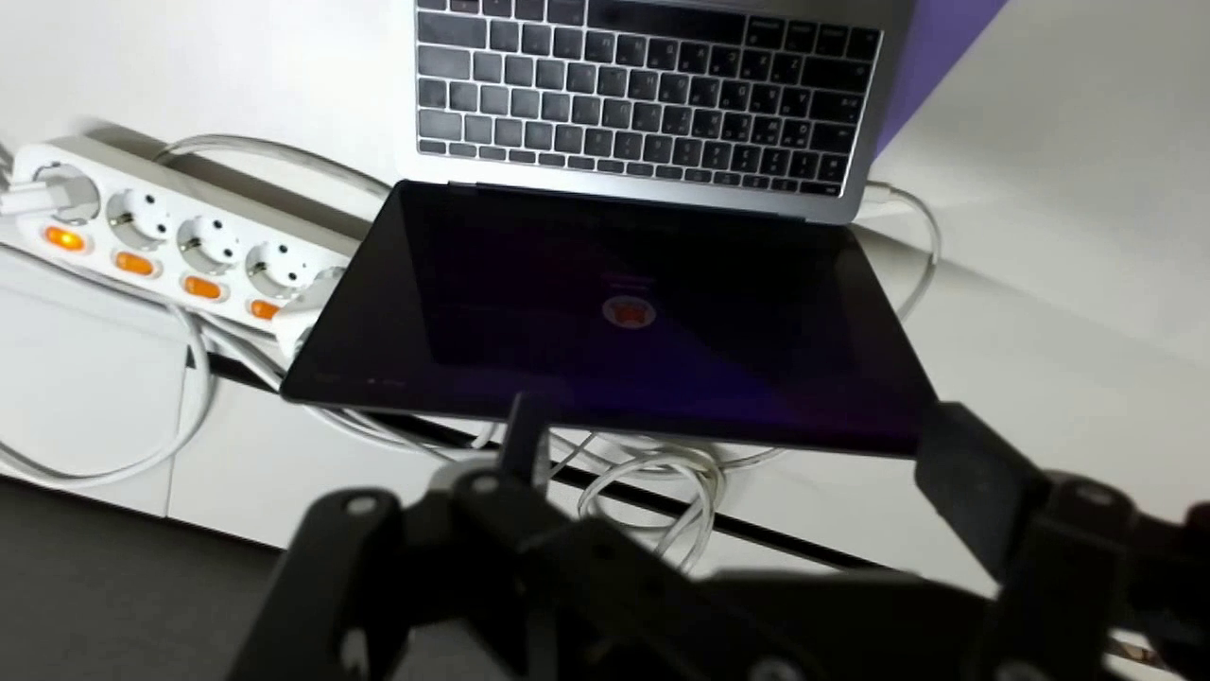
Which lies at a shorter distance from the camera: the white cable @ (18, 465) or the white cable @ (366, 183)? white cable @ (366, 183)
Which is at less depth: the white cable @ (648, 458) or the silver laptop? silver laptop
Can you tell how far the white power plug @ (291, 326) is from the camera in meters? 0.408
